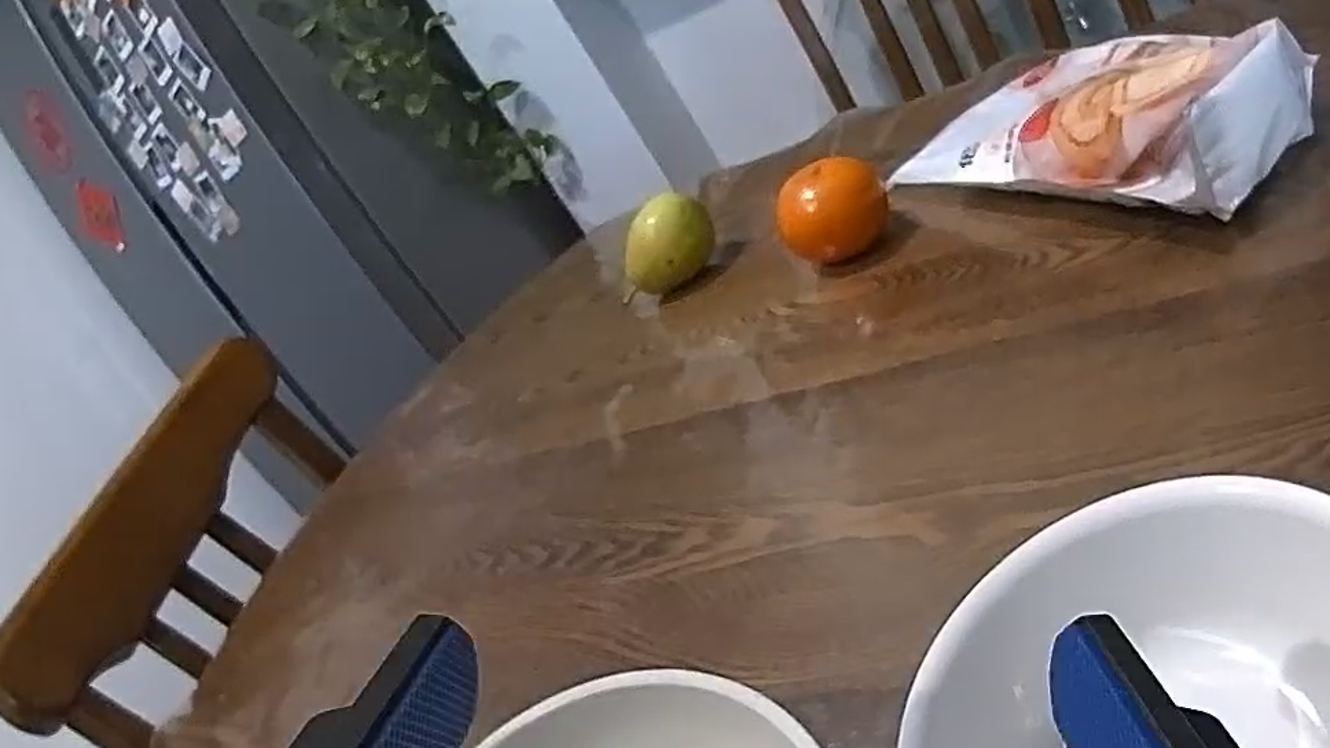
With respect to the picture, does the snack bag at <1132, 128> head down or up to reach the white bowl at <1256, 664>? Down
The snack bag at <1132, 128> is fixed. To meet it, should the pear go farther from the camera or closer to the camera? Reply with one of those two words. Closer
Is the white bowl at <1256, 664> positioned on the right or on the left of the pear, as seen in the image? Right
